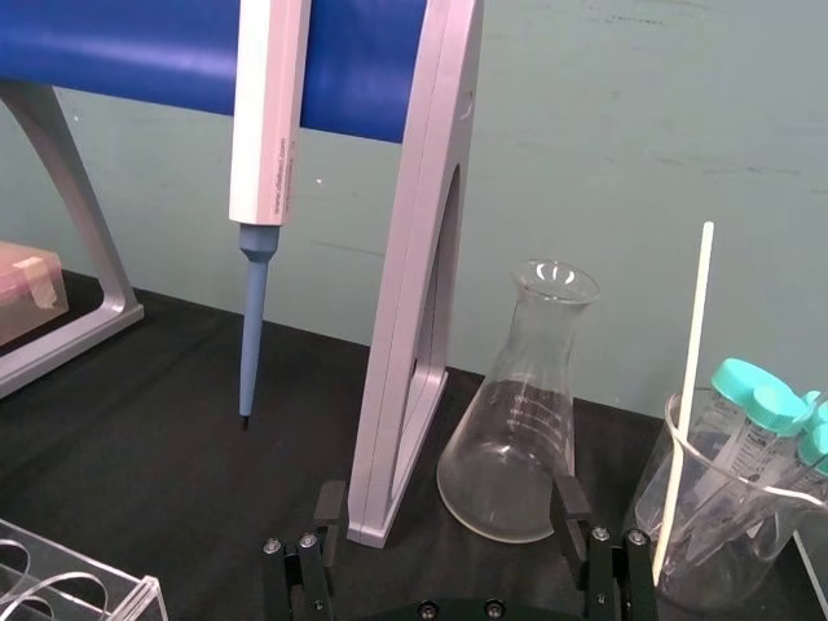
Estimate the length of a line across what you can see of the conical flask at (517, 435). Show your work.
Actual size ≈ 15.6 cm
Edges: (481, 534), (579, 270)
Size in the image = sqrt((579 - 481)^2 + (534 - 270)^2) = 282 px
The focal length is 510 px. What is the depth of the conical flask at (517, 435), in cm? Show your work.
Depth = focal length * actual size / size in the image = 510 * 15.6 / 282 = 28.2 cm
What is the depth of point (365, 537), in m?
0.274
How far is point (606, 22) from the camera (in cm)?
50.6
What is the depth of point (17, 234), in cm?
90.6
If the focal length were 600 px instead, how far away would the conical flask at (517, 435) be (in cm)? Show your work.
Depth = focal length * actual size / size in the image = 600 * 15.6 / 282 = 33.2 cm
